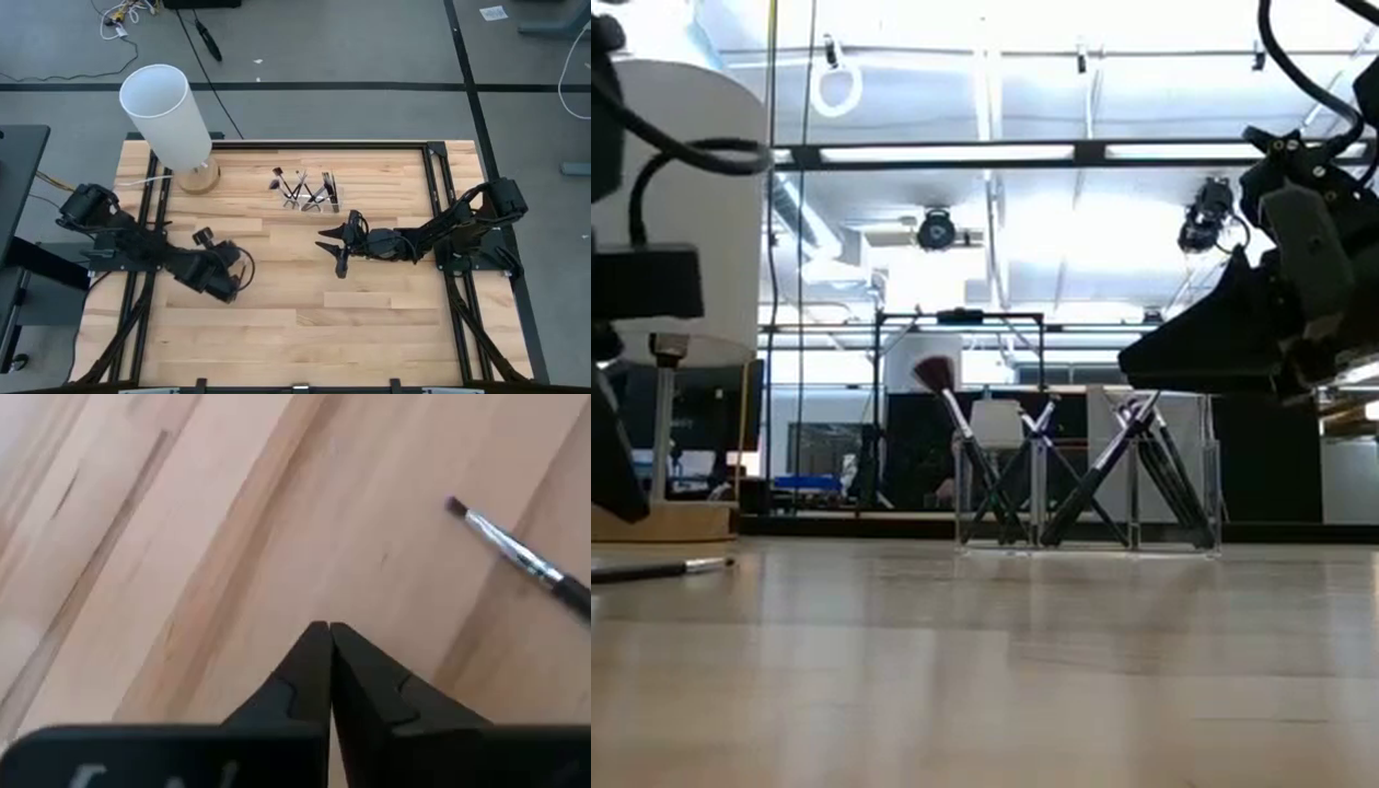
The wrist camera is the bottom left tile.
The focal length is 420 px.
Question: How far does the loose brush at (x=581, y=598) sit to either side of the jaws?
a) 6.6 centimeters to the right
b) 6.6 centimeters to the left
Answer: a

